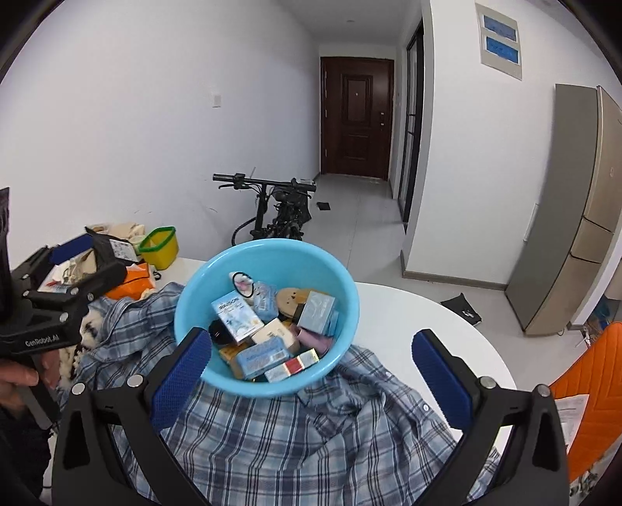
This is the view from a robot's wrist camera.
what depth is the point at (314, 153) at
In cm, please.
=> 359.0 cm
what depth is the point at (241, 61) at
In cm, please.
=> 118.1 cm
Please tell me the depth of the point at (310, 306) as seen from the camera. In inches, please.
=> 15.2 in
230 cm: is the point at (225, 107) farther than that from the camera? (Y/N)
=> N
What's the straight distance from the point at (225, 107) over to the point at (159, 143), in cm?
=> 60.6 cm
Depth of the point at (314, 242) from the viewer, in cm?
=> 221.9 cm
